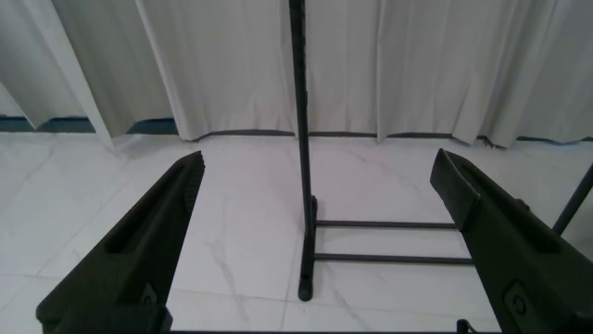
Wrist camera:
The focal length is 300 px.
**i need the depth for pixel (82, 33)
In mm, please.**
1279 mm

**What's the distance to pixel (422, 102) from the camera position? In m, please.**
1.382 m

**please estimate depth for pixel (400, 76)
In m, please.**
1.310 m

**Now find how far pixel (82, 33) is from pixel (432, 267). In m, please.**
1.626 m

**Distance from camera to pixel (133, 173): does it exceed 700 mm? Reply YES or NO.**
YES

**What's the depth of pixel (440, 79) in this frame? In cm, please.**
131.3 cm

